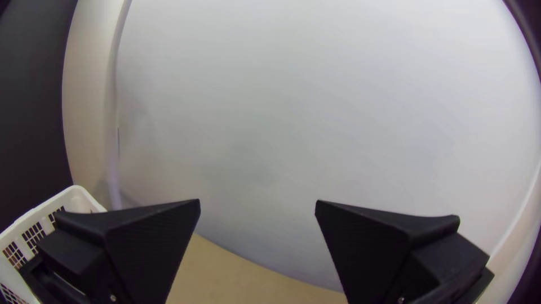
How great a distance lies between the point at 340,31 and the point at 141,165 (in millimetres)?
671

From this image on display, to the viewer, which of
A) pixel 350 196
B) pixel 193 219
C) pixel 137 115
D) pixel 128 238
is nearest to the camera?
pixel 128 238

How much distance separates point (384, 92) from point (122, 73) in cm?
70.2

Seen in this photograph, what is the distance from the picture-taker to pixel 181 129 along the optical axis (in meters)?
0.47

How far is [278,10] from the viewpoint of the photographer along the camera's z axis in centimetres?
30.8

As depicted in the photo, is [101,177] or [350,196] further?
[101,177]

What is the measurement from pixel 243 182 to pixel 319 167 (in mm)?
190

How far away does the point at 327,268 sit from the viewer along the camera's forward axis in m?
0.52

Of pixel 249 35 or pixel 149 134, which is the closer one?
pixel 249 35

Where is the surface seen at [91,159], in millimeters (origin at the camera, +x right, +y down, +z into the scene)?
(-751, 15, 647)

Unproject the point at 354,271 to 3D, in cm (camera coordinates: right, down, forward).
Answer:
(4.1, 4.9, 6.5)

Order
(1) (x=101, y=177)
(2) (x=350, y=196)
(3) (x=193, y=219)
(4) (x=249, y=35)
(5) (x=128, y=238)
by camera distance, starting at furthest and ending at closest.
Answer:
(1) (x=101, y=177) > (2) (x=350, y=196) > (4) (x=249, y=35) > (3) (x=193, y=219) > (5) (x=128, y=238)

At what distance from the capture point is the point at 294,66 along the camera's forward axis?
0.35 metres

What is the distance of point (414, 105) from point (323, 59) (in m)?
0.22

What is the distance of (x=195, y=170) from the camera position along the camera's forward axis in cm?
51.3

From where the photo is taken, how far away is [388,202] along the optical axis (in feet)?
1.30

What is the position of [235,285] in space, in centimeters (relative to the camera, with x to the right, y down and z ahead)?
(-5.3, 32.9, 41.2)

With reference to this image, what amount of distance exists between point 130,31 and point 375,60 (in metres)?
0.64

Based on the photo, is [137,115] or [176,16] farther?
[137,115]

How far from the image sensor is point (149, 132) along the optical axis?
1.661ft

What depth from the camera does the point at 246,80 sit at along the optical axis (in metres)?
0.39

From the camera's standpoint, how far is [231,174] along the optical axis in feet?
1.59

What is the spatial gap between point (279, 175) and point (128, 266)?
417 millimetres
